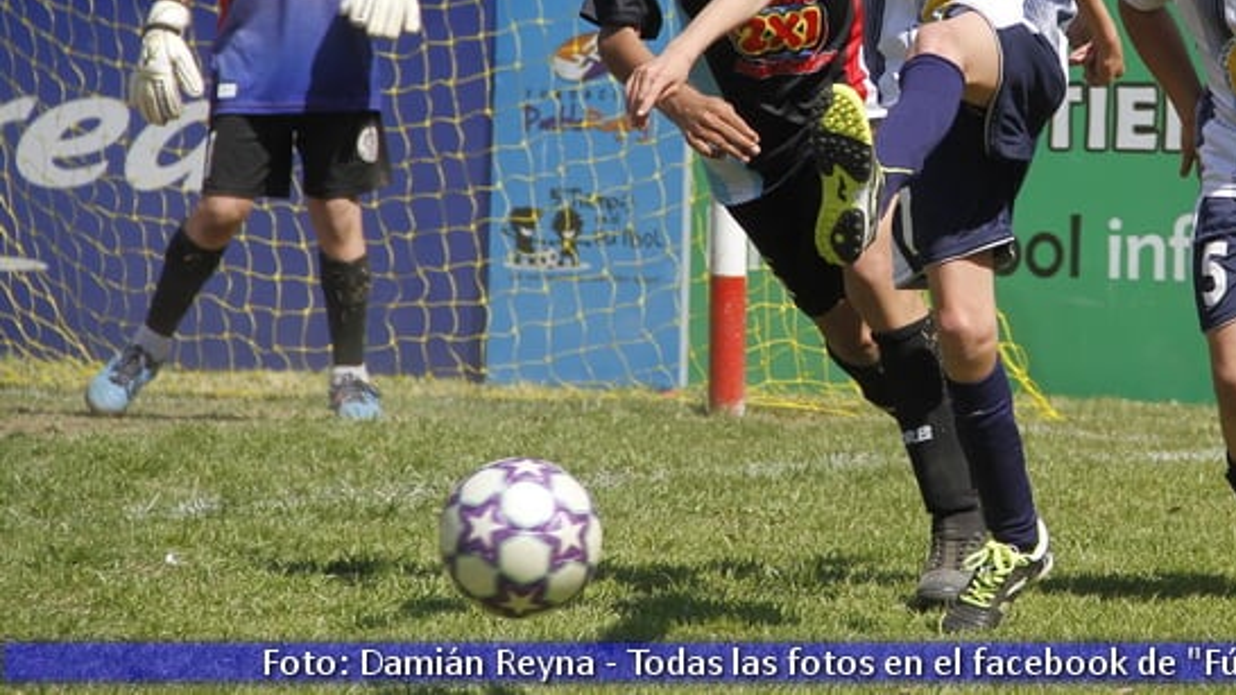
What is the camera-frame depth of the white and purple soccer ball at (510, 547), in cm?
793.7
